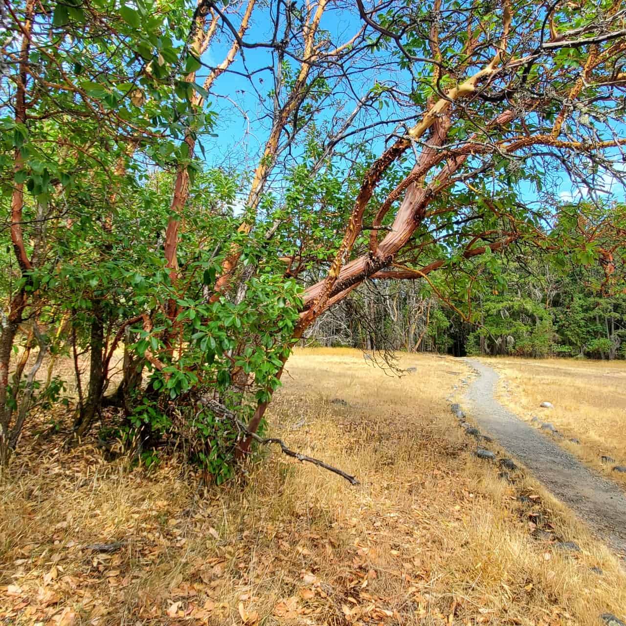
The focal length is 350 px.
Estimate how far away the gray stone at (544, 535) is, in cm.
395.9
